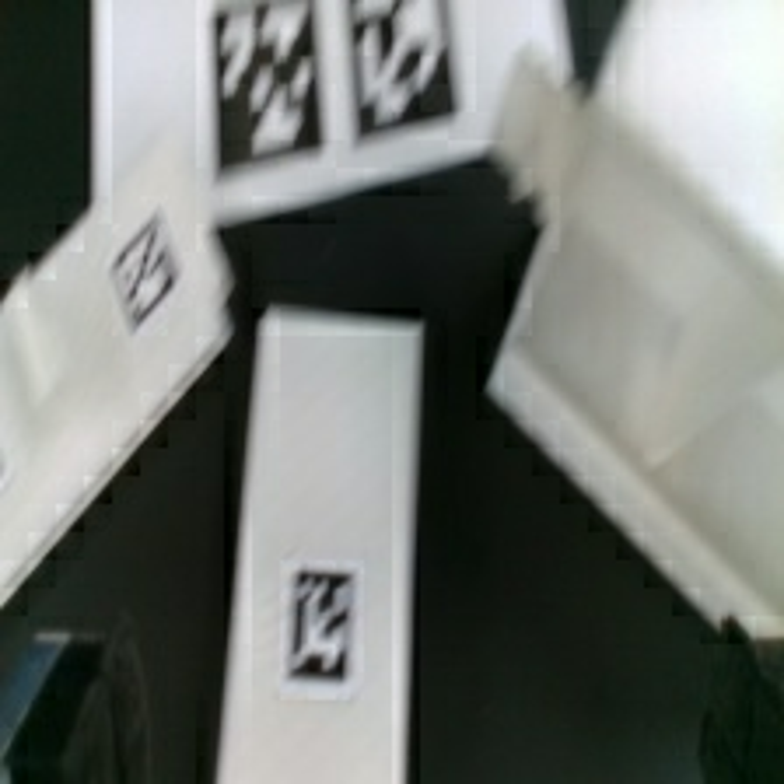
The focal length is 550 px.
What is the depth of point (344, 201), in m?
0.247
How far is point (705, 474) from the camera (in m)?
0.229
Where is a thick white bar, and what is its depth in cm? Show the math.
Position in the image: (330, 470)
Endpoints: (244, 545), (412, 556)
Apparent size = √((412 − 244)² + (556 − 545)²) = 168 px
True size ≈ 5.7 cm
Depth = focal length × true size ÷ apparent size = 550 × 5.7 ÷ 168 = 18.7 cm
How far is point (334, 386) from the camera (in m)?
0.200
